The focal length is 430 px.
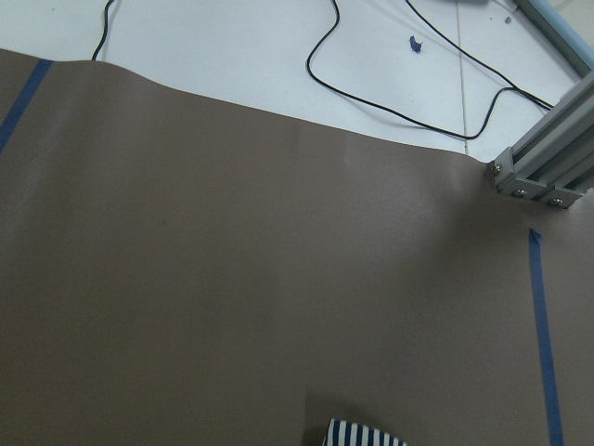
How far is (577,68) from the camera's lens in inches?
25.27

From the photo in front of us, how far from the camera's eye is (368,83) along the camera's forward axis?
53.5 cm

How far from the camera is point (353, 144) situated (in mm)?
348

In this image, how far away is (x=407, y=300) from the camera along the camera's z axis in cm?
29.7

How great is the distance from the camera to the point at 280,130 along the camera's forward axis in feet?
1.114

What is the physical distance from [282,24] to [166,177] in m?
0.342

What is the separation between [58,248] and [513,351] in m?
0.306

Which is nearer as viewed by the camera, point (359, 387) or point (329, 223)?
point (359, 387)

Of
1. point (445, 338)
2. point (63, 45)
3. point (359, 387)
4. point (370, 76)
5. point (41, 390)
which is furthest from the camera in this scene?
point (370, 76)

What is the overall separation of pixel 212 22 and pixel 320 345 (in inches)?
16.83

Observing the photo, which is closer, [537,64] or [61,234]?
[61,234]

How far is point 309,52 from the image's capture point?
53.8 cm

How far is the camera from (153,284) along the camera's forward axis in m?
0.268

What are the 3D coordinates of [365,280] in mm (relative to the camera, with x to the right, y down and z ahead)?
(47, 38, 297)

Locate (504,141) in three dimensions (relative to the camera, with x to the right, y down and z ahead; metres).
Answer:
(0.256, -0.104, 0.534)

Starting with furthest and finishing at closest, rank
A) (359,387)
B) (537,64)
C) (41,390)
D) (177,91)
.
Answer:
1. (537,64)
2. (177,91)
3. (359,387)
4. (41,390)

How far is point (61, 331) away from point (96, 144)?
0.426ft

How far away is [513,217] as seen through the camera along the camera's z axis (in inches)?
13.64

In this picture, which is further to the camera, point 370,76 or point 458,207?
point 370,76

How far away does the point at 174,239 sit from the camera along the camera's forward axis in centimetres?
28.3

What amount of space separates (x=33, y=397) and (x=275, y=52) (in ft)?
1.439

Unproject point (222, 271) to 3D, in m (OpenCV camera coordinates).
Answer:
(-0.049, 0.030, 0.280)

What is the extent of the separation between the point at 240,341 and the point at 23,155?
0.625ft
